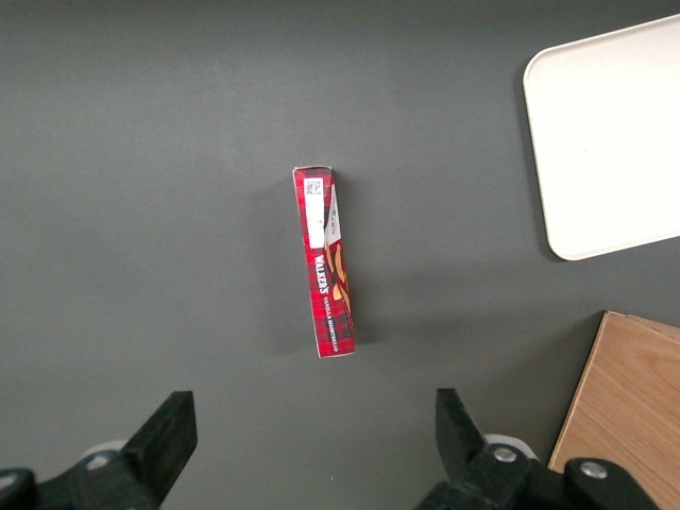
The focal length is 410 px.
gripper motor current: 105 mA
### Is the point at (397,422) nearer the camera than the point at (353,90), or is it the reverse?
the point at (353,90)

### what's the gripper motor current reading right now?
the gripper motor current is 105 mA.

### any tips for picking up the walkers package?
grip it gently across its narrow sides

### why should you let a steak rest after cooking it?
so it keeps its juices

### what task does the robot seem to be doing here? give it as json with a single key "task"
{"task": "probably getting ready to pick up the red walkers box"}

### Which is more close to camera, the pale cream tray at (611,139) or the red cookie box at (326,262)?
the red cookie box

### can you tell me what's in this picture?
a red tartan walkers box lies on a grey surface, with a pale tray at the upper right, a wooden object at the lower right and two black gripper fingers at the bottom edge.

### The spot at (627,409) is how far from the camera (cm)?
48.2 centimeters

